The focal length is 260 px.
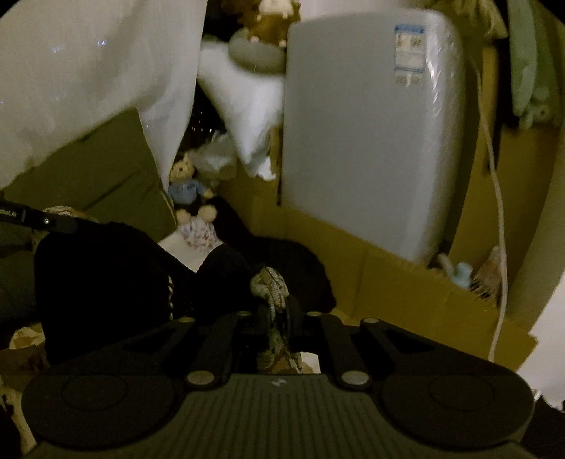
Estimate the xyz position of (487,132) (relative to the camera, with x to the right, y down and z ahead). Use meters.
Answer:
(0.511, -0.260, 0.453)

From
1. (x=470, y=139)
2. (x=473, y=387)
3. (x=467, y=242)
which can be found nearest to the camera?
(x=473, y=387)

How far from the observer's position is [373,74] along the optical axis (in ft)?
1.495

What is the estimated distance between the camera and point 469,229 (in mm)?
616

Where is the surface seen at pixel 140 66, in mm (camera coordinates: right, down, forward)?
(-436, -537, 603)

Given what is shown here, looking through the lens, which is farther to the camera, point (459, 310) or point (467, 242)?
point (467, 242)

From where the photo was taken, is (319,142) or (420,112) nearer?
(420,112)

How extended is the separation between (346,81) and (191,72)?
518mm

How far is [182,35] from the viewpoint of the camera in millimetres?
624

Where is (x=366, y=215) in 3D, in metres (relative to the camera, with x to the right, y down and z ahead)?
(0.205, -0.056, 0.601)

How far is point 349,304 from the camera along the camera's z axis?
2.148ft

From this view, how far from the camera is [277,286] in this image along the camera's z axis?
12.7 centimetres

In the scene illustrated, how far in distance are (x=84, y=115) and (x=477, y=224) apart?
117.3 centimetres

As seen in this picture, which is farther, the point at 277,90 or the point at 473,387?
the point at 277,90

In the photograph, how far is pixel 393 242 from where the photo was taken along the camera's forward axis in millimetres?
567

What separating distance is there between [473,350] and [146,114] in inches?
43.41

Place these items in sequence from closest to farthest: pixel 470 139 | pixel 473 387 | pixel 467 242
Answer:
pixel 473 387 → pixel 470 139 → pixel 467 242

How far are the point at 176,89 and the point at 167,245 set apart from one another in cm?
51.6

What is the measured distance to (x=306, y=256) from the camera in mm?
682

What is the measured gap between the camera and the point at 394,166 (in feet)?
1.668

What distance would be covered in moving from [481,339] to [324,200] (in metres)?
0.509

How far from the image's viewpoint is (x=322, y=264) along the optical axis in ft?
2.289

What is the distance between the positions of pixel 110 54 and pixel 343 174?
30.36 inches
